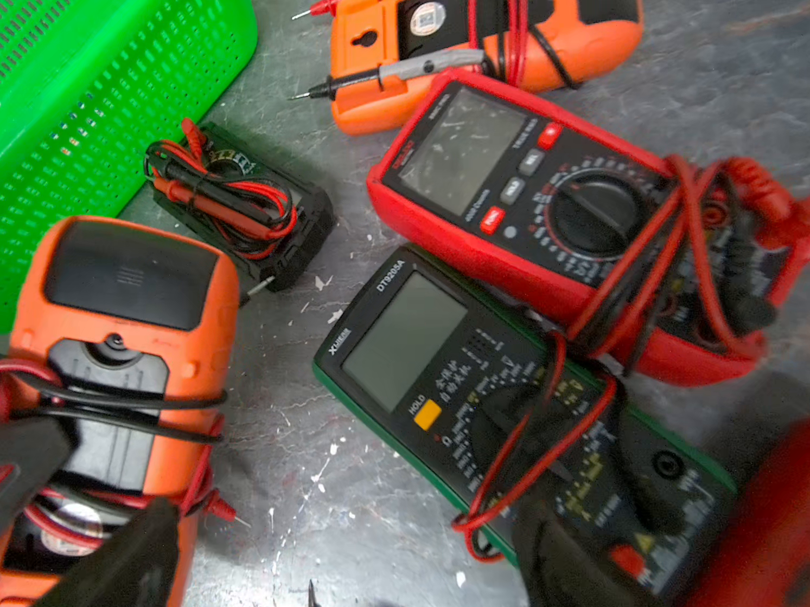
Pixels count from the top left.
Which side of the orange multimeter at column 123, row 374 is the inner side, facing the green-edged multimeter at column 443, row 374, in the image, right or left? right
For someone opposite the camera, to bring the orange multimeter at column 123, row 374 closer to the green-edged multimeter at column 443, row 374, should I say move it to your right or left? left
